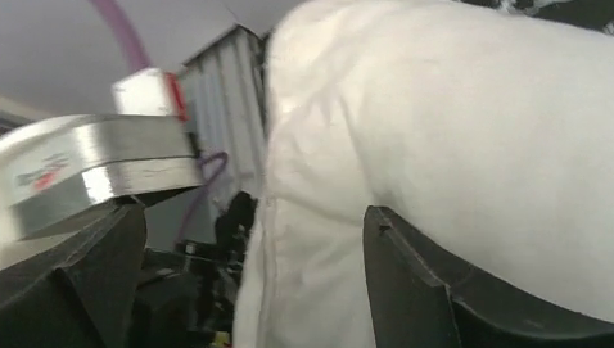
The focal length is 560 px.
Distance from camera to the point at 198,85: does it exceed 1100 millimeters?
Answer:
no
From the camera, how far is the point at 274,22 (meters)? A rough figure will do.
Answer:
approximately 0.66 meters
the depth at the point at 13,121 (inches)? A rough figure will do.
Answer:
approximately 27 inches
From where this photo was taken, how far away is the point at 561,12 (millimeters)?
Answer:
approximately 449 millimeters
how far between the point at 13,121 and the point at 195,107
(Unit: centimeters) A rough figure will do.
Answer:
approximately 24 centimeters
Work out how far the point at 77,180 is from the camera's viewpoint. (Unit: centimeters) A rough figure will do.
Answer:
approximately 14 centimeters
